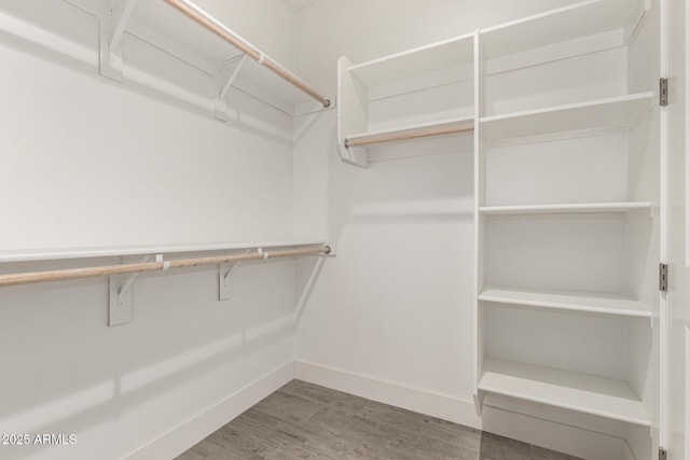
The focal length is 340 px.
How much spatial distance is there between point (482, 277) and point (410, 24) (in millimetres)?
1533

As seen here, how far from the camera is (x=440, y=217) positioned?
6.40 feet

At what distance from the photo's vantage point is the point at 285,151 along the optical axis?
237 centimetres

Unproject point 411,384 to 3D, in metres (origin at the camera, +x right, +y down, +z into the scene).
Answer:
(0.40, 0.93, 2.04)

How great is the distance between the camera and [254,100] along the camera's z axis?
2.08 meters

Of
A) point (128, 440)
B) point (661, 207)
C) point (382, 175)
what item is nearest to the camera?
point (661, 207)

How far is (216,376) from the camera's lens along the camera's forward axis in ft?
6.00

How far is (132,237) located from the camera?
1433mm

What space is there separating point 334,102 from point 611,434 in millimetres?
2333

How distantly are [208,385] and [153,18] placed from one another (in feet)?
5.76

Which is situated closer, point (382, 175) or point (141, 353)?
point (141, 353)

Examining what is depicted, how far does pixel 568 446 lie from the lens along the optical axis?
5.37ft

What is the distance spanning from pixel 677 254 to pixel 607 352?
2.32 ft

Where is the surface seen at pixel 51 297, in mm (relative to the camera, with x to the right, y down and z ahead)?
(-1036, 240, 1193)

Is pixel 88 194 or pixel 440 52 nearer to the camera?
pixel 88 194

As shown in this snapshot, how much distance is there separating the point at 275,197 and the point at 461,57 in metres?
1.38

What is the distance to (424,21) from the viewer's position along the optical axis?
1978mm

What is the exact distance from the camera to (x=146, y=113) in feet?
4.90

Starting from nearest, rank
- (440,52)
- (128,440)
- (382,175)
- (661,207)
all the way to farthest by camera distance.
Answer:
(661,207), (128,440), (440,52), (382,175)

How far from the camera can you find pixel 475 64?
1515 mm

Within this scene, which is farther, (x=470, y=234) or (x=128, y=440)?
(x=470, y=234)

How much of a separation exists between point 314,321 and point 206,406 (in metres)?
0.83

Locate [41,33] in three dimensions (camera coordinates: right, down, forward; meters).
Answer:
(-1.05, -0.68, 1.17)
